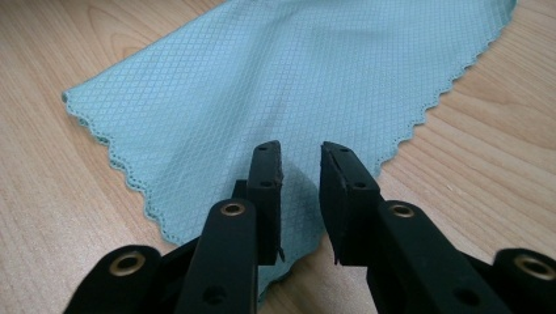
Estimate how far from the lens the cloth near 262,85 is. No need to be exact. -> Roughly 14 centimeters.
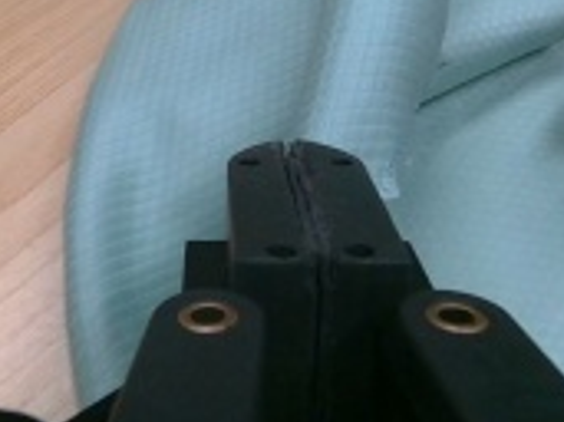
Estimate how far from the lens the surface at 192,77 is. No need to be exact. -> Roughly 16 centimeters.
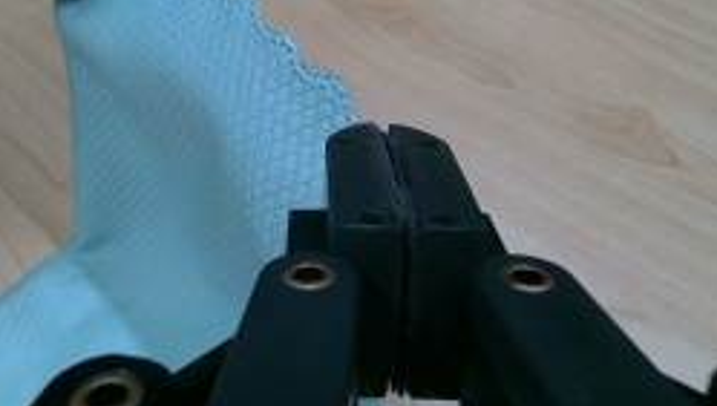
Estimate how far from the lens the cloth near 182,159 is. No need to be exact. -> Roughly 15 centimeters.
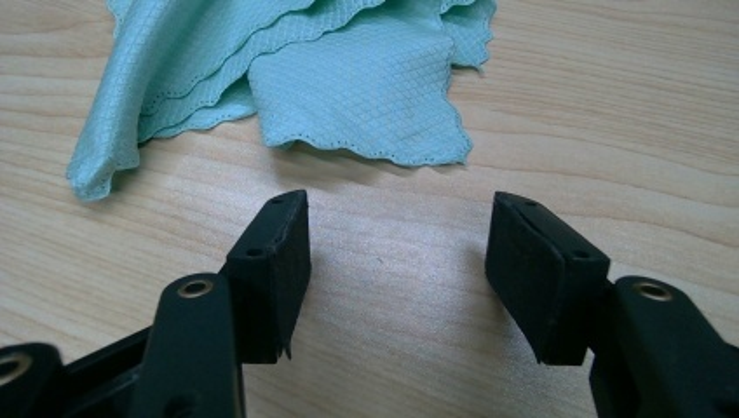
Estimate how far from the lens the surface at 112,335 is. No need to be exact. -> Roughly 10 centimeters.
